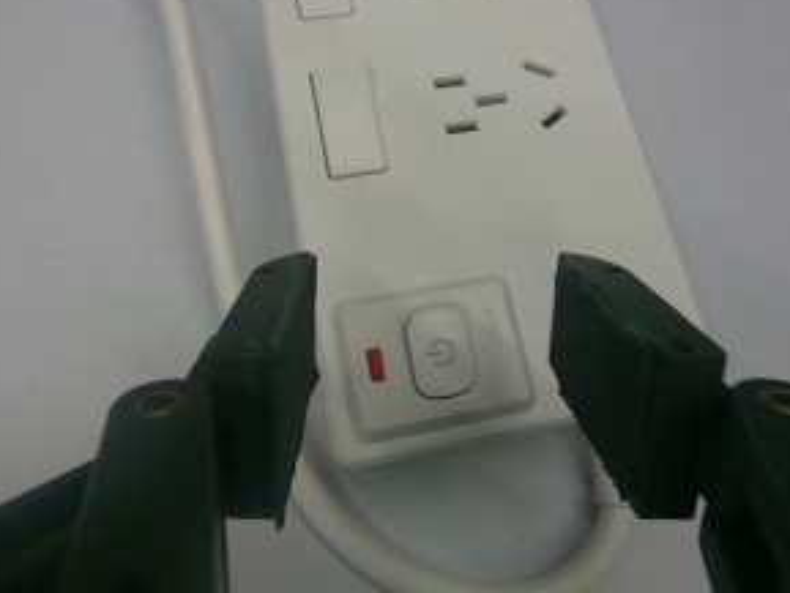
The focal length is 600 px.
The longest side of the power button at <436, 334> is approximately 2 centimeters.
